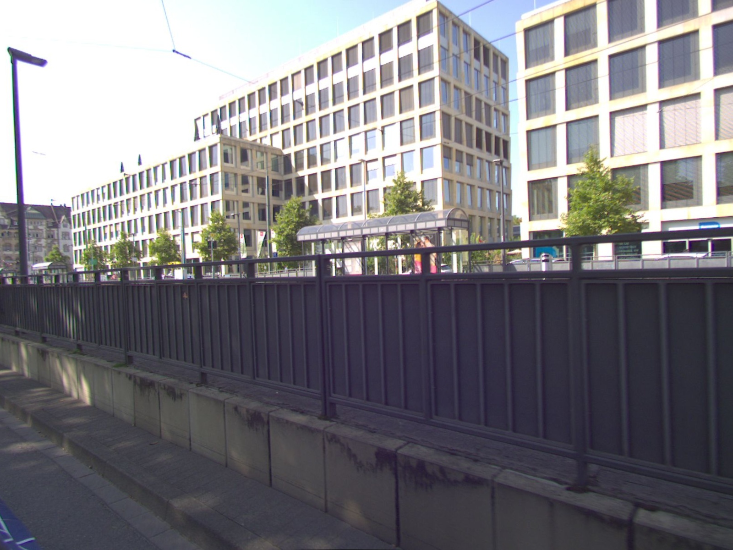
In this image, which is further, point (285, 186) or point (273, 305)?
point (285, 186)

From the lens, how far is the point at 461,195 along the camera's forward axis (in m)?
56.3

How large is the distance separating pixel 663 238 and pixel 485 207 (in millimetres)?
31587

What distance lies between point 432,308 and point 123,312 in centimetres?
1124

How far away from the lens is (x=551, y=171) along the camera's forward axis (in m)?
33.7

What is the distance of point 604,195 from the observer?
24.4 metres

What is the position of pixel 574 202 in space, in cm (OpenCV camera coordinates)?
(1212, -410, 2716)

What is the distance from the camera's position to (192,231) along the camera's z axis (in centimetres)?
6552

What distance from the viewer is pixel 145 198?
7474 cm

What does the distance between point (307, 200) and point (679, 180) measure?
46.1m

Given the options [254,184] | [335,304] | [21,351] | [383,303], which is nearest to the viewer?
[21,351]

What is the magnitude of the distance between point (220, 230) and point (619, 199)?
38984mm

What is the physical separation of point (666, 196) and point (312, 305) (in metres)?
24.8

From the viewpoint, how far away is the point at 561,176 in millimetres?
33357

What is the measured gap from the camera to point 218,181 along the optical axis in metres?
60.9

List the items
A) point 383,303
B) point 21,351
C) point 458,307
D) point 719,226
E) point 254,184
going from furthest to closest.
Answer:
1. point 254,184
2. point 719,226
3. point 383,303
4. point 458,307
5. point 21,351

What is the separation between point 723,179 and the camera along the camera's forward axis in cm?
2788

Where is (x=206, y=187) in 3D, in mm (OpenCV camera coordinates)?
(-22198, -11759, 62682)

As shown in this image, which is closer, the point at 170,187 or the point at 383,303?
the point at 383,303

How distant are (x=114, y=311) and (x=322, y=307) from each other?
13199mm

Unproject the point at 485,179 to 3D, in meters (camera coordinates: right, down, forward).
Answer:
(15.65, -12.22, 60.80)

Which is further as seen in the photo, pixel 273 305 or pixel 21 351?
pixel 273 305

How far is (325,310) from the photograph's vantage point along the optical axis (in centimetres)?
1650
